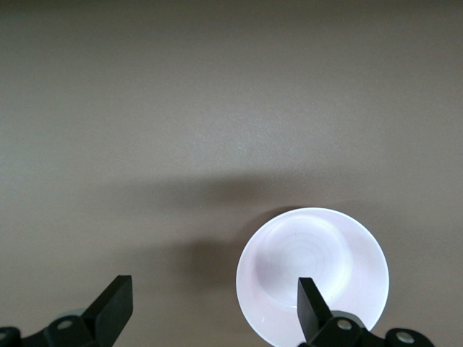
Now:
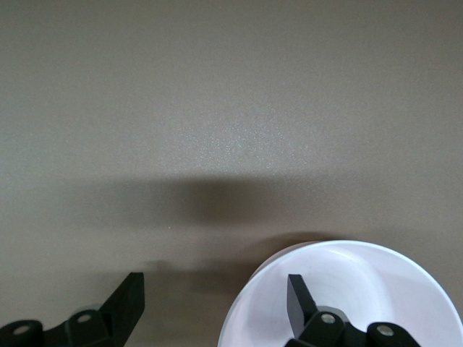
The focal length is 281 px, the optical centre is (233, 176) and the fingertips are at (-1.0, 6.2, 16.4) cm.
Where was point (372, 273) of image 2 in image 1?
[338, 232]
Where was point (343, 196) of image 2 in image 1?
[317, 181]
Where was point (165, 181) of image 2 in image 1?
[196, 176]
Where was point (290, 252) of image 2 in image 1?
[280, 219]
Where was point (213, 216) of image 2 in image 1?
[228, 199]
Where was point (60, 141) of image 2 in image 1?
[109, 152]
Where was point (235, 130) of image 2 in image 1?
[241, 139]
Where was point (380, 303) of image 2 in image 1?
[344, 252]
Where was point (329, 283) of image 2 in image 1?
[309, 240]
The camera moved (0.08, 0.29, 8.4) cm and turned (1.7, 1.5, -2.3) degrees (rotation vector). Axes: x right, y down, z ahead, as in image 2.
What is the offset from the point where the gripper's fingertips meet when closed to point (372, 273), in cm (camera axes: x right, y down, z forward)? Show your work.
In image 1: (338, 232)
Lens distortion: small
With the camera's turn undone = (338, 232) rotated by (-1.7, -1.5, 2.3) degrees = (328, 244)
Disparity in x = 328 − 372 = -44 px
Pixels from centre = 328 − 233 = 95 px
Depth = (focal length × move right − pixels from centre × move ahead) ÷ disparity = (281 × 0.08 − 95 × 8.4) ÷ (-44) = (22.48 − 798) ÷ (-44) = -775.52 ÷ (-44) = 17.6 cm
Right of the camera = (x − centre x) × depth ÷ focal length = (372 − 233) × 17.6 ÷ 281 = 8.7 cm
Down from the camera = (y − centre y) × depth ÷ focal length = (273 − 176) × 17.6 ÷ 281 = 6.1 cm
Offset = (right, down, depth) − fingertips = (8.7, 6.1, 17.6) − (-1.0, 6.2, 16.4) = (9.7, -0.1, 1.2) cm
Between the fingers? no
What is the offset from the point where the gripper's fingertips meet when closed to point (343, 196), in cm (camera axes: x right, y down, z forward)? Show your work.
In image 1: (317, 181)
Lens distortion: small
With the camera's turn undone = (317, 181) rotated by (-1.7, -1.5, 2.3) degrees = (309, 192)
Disparity in x = 309 − 343 = -34 px
Pixels from centre = 309 − 233 = 76 px
Depth = (focal length × move right − pixels from centre × move ahead) ÷ disparity = (281 × 0.08 − 76 × 8.4) ÷ (-34) = (22.48 − 638.4) ÷ (-34) = -615.92 ÷ (-34) = 18.1 cm
Right of the camera = (x − centre x) × depth ÷ focal length = (343 − 233) × 18.1 ÷ 281 = 7.1 cm
Down from the camera = (y − centre y) × depth ÷ focal length = (196 − 176) × 18.1 ÷ 281 = 1.3 cm
Offset = (right, down, depth) − fingertips = (7.1, 1.3, 18.1) − (-1.0, 6.2, 16.4) = (8.1, -4.9, 1.7) cm
Between the fingers? no
